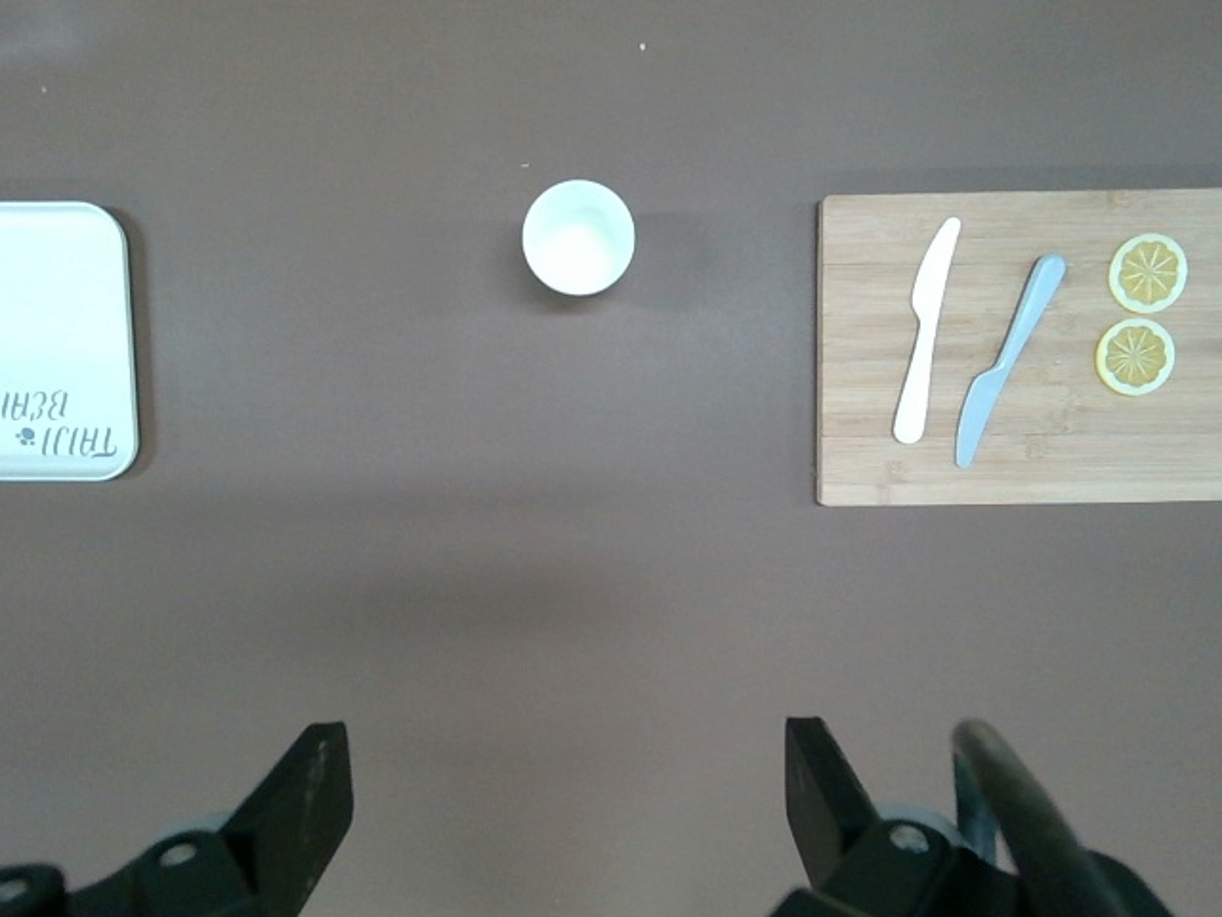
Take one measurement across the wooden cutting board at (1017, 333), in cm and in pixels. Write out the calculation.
Actual size ≈ 23.7 cm
Edge pixels: (1016, 194), (1020, 503)
Size in the image = √((1020 - 1016)² + (503 - 194)²) = 309 px
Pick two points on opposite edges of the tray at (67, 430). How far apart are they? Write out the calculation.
Actual size ≈ 22.2 cm
Edge pixels: (70, 203), (70, 480)
Size in the image = 480 - 203 = 277 px
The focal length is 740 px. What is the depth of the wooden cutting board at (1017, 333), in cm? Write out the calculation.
Distance = focal length × actual size / size in the image = 740 × 23.7 / 309 = 56.8 cm
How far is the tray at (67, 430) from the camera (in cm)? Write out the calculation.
Distance = focal length × actual size / size in the image = 740 × 22.2 / 277 = 59.3 cm
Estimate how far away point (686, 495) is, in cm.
59.5
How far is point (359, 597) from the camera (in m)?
0.61
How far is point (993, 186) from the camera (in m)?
0.57
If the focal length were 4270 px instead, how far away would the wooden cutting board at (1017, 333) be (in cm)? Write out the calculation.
Distance = focal length × actual size / size in the image = 4270 × 23.7 / 309 = 327.5 cm
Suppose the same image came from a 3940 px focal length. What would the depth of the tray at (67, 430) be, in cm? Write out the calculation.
Distance = focal length × actual size / size in the image = 3940 × 22.2 / 277 = 315.8 cm
